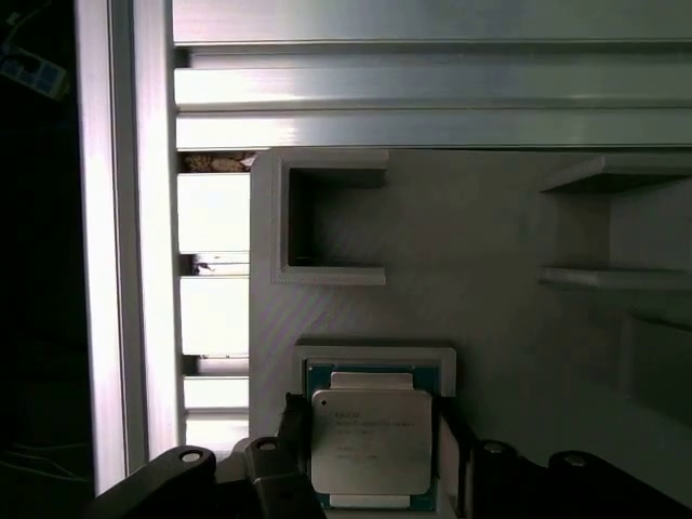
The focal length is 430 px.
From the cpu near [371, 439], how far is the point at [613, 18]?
about 18.1 centimeters
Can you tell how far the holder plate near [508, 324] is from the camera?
about 16.1 centimeters
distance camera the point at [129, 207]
about 16.8 centimeters
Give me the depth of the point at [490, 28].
about 16.2 centimeters
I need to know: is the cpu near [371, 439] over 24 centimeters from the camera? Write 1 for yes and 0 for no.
0
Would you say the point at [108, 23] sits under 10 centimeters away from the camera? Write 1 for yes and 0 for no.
0
